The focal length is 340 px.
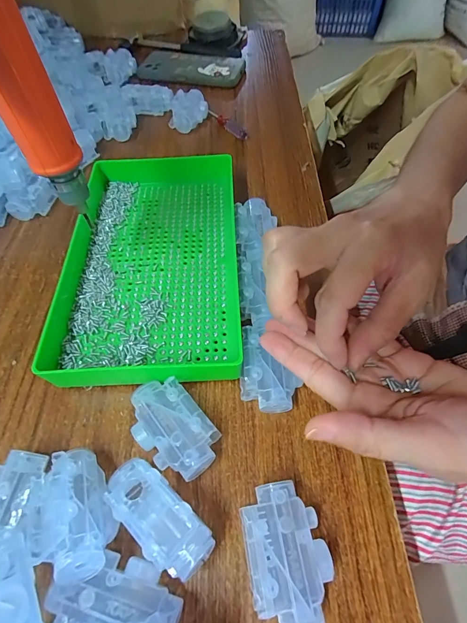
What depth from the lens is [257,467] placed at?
236 mm

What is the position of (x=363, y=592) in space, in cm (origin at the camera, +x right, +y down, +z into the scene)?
(7.6, 16.4, 19.7)

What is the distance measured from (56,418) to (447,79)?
77.8cm

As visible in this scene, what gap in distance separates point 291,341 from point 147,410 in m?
0.11

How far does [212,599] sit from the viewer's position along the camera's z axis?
0.20 metres

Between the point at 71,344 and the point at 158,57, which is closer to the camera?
the point at 71,344

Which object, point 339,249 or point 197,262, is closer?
point 339,249

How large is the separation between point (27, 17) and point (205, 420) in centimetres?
66.7

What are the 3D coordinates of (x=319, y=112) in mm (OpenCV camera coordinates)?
(184, -424, 721)

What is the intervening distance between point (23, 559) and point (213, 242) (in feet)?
0.87

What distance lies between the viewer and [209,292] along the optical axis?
30.1 centimetres

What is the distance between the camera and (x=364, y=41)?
2.01 meters

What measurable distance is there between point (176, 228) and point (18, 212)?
0.17m

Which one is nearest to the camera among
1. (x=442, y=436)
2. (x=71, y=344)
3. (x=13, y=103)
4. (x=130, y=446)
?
(x=442, y=436)

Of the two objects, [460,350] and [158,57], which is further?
[158,57]

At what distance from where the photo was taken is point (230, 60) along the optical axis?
20.87 inches

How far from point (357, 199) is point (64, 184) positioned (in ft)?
1.34

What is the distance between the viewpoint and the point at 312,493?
226mm

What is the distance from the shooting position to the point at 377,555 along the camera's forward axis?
207mm

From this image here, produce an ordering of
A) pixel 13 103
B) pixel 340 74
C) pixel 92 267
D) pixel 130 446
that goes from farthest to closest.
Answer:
pixel 340 74, pixel 92 267, pixel 130 446, pixel 13 103

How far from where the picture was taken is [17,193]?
35.5 cm

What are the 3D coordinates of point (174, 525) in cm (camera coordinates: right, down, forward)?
(-3.2, 11.7, 18.5)

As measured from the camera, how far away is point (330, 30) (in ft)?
6.37
